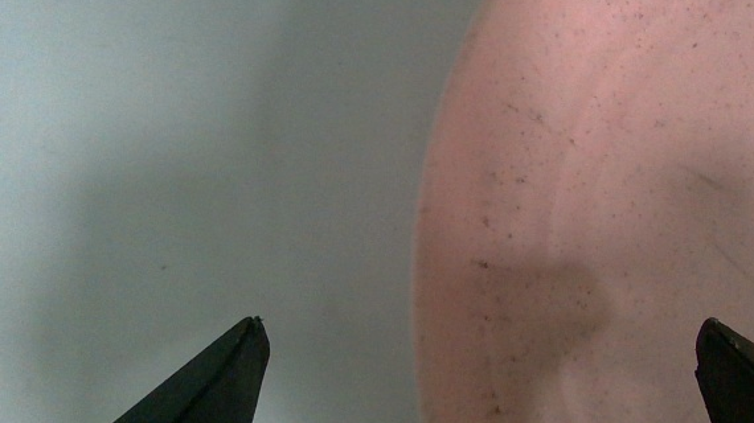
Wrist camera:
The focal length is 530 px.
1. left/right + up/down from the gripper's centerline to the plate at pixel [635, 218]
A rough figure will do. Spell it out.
Right: four centimetres, up: one centimetre
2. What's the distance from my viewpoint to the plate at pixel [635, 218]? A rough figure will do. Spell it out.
Twelve centimetres
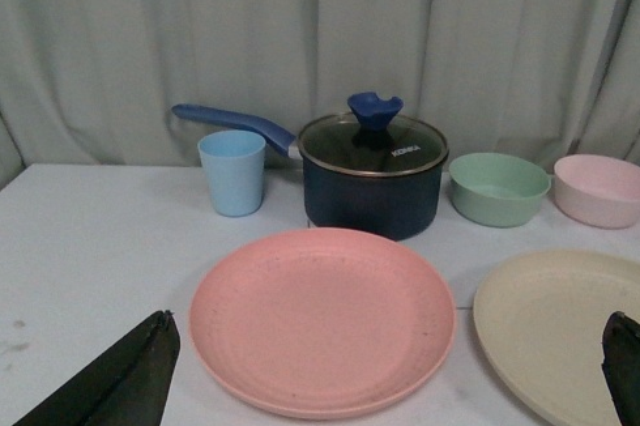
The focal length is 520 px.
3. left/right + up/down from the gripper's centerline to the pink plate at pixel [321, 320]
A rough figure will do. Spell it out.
Left: two centimetres, down: twenty-five centimetres
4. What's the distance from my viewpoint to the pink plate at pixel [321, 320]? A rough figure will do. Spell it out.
Forty-seven centimetres
